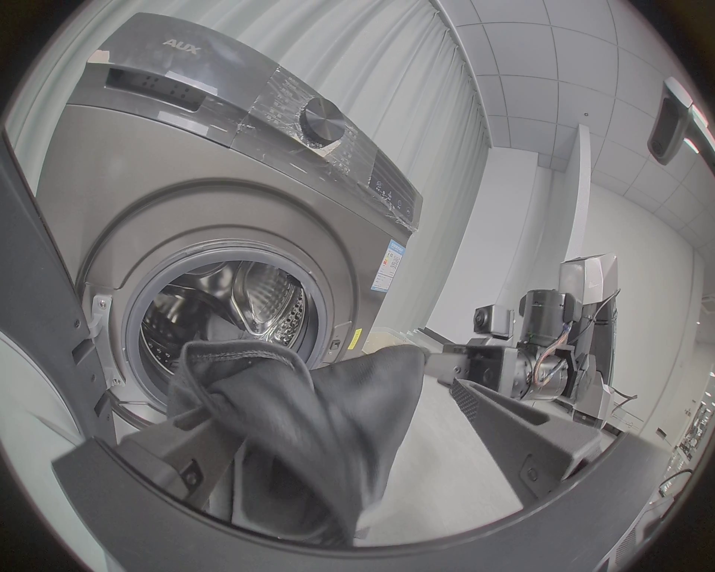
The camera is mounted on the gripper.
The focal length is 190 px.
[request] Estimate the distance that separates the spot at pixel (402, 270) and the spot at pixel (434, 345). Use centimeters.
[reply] ~119.2 cm
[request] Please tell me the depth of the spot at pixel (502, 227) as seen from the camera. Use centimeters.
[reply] ~202.4 cm
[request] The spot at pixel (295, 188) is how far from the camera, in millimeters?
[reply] ~216 mm
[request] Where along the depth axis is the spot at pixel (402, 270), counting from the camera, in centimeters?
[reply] ~151.2 cm
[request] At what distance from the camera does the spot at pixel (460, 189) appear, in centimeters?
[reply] ~178.1 cm
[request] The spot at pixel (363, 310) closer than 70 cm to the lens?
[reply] yes
